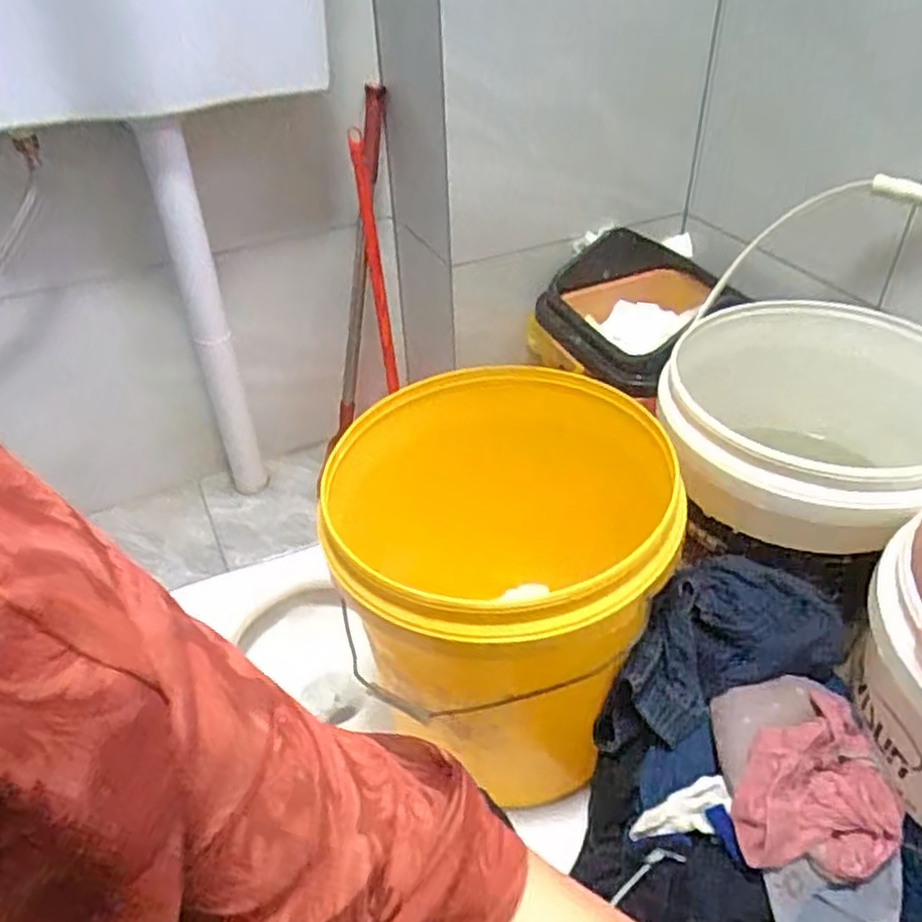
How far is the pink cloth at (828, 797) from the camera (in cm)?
59.4
